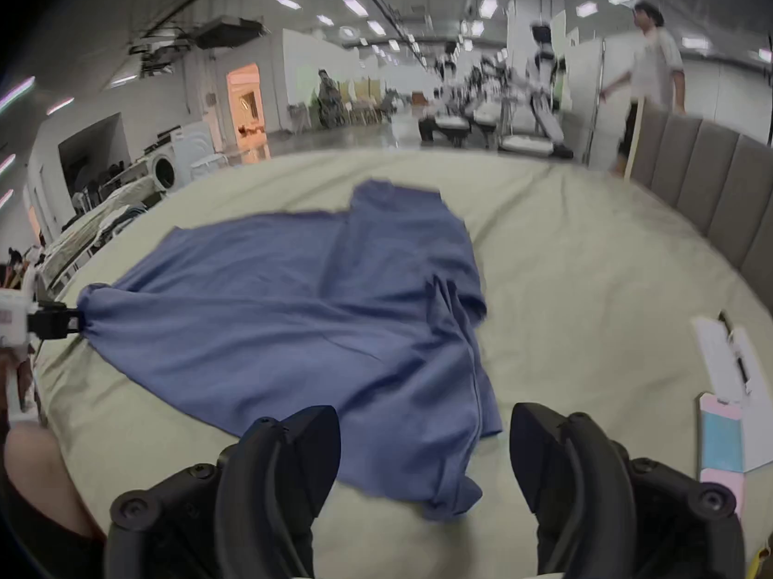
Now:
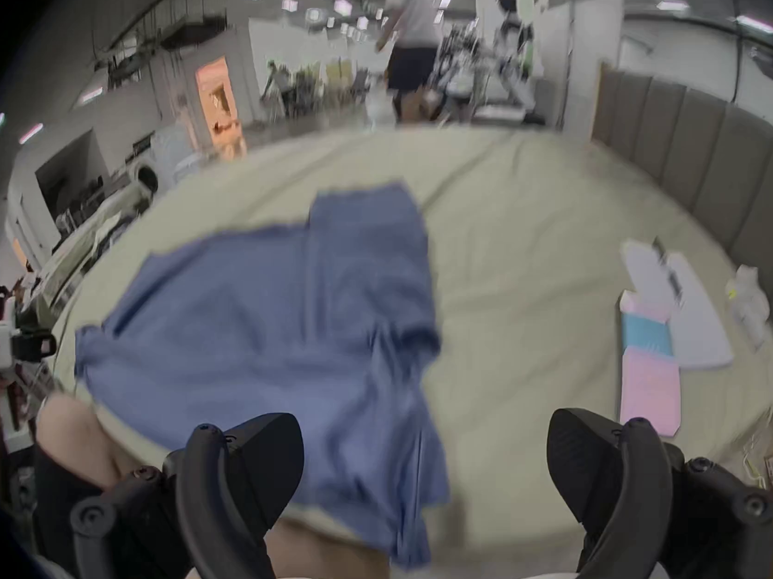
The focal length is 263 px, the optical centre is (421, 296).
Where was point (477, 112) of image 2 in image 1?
[504, 141]
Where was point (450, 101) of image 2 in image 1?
[476, 128]
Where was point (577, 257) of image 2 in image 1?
[652, 342]
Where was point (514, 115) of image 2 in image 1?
[542, 147]
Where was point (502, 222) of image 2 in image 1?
[562, 286]
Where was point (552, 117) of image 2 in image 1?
[578, 152]
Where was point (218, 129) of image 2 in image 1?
[244, 131]
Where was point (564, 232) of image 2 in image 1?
[634, 304]
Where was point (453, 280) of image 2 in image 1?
[506, 381]
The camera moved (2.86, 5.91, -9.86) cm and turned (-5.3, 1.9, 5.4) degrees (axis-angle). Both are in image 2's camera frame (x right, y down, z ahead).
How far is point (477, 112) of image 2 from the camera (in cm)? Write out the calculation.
Same point in image 1: (504, 141)
Lens distortion: too large to triangulate
Estimated depth: about 207.9 cm
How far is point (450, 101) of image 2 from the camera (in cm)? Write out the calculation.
Same point in image 1: (476, 128)
Lens distortion: too large to triangulate
Estimated depth: about 382.7 cm
